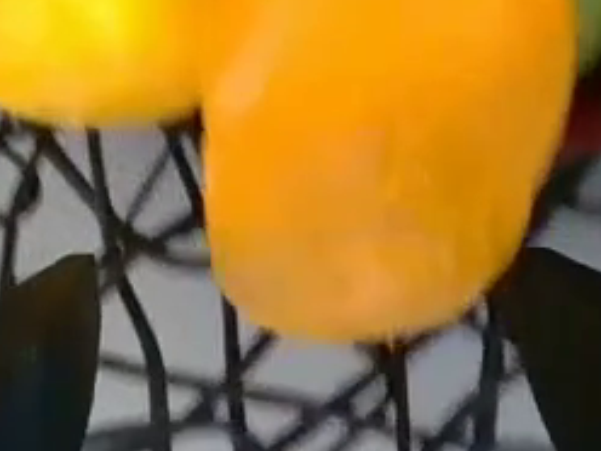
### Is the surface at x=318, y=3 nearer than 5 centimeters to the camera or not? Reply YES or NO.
NO

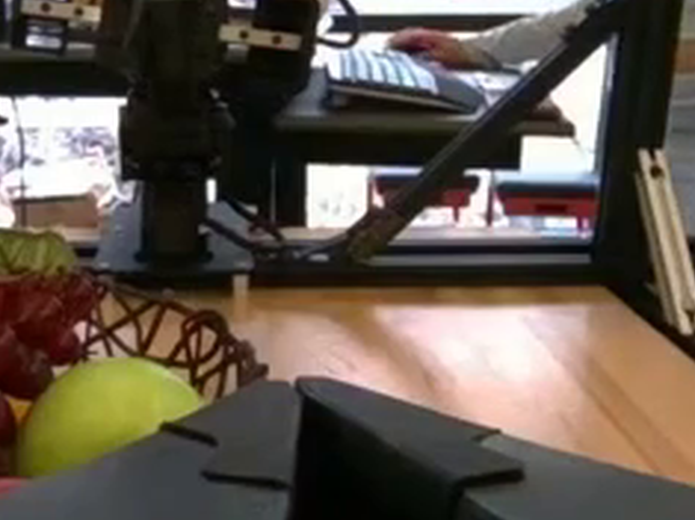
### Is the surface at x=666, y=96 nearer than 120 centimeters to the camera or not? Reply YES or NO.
YES

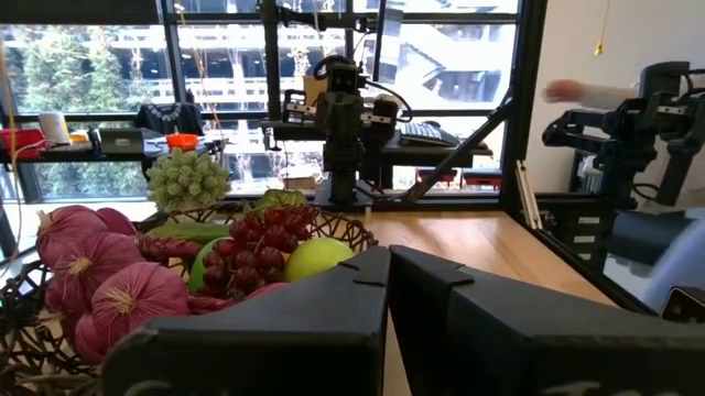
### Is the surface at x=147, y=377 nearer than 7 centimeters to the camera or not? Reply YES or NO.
YES

